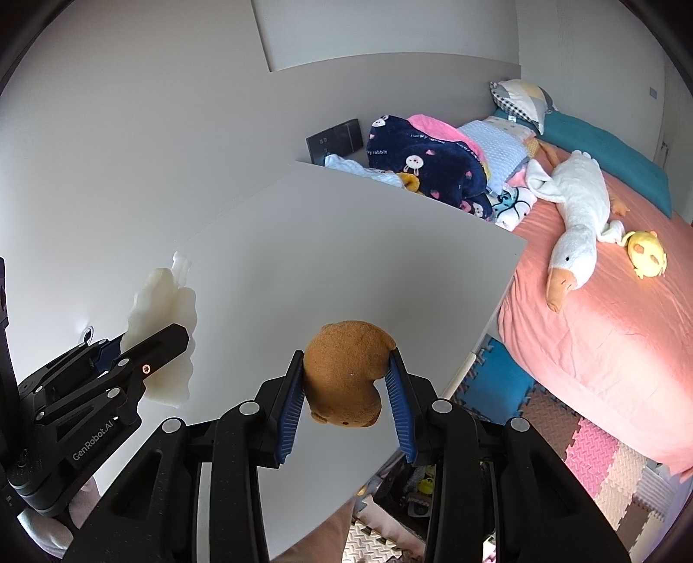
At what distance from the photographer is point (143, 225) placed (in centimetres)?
35.9

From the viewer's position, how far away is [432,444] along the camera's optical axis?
64 millimetres

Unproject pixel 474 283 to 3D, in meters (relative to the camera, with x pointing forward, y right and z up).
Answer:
(0.259, 0.135, 0.008)

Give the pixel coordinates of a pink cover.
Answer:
(606, 346)

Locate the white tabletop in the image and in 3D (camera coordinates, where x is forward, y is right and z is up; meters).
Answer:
(346, 242), at (0.328, 0.000, 0.061)

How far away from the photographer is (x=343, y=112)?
0.549 m

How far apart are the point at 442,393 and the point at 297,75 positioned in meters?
0.604

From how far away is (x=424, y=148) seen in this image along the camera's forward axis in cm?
50.7

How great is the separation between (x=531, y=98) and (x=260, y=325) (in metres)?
1.841

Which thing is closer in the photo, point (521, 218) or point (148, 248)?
point (148, 248)

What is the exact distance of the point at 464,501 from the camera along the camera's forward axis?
0.041m

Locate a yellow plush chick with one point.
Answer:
(648, 253)

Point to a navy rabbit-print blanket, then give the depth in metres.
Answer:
(425,164), 0.499 metres

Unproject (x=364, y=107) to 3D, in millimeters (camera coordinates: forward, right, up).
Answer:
(584, 47, 488)

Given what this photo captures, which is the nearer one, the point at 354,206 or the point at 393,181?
the point at 354,206

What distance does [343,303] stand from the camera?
0.887 feet

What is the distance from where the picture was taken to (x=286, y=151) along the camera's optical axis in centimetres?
50.9

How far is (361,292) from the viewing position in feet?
0.908

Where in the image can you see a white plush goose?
(571, 207)

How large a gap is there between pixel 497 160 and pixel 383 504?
1.039 metres

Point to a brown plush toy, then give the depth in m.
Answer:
(346,381), 0.096 m

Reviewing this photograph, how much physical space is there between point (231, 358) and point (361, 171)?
49.8 centimetres
